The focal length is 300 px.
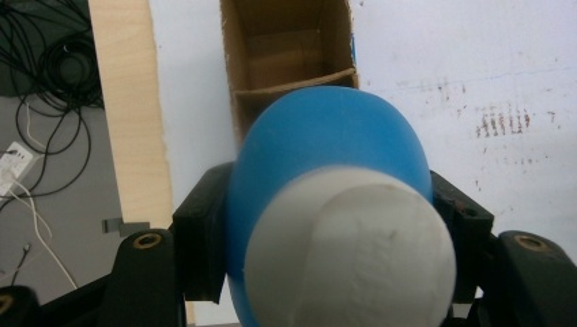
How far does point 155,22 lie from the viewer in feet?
1.226

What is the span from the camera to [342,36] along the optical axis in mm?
251

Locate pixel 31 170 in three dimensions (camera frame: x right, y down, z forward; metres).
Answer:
(-0.829, 0.024, 0.948)

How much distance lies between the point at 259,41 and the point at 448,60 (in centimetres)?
24.6

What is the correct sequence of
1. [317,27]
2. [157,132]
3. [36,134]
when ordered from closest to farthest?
[317,27] → [157,132] → [36,134]

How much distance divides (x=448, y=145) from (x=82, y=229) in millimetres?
1087

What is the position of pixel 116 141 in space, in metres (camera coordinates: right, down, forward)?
(-0.229, -0.030, 0.393)

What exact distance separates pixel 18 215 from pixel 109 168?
1.149 ft

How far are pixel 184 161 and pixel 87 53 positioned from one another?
796mm

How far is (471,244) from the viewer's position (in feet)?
0.242

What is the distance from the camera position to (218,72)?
0.374 metres

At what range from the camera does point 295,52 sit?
37.0 cm

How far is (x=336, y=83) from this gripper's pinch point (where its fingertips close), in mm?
135

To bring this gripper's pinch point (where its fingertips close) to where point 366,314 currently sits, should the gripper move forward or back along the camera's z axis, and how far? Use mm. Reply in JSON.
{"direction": "back", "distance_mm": 58}

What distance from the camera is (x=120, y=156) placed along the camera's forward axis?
39.4cm

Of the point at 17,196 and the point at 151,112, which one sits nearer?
the point at 151,112

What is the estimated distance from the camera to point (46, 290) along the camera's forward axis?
3.234ft

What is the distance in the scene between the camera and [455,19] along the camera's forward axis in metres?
0.376

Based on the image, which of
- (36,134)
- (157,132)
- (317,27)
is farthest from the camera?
(36,134)

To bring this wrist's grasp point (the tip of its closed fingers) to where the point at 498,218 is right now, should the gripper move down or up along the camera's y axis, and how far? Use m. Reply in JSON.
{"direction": "down", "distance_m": 0.068}

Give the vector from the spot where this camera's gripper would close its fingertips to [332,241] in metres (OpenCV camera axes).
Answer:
(-0.002, 0.008, -0.057)

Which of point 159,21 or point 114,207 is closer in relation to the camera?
point 159,21

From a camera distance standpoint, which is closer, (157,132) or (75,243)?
(157,132)

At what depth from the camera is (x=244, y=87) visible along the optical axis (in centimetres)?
29.2

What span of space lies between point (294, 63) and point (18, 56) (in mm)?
1024

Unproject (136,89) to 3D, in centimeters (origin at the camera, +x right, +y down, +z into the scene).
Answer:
(-19.9, -9.8, 38.7)
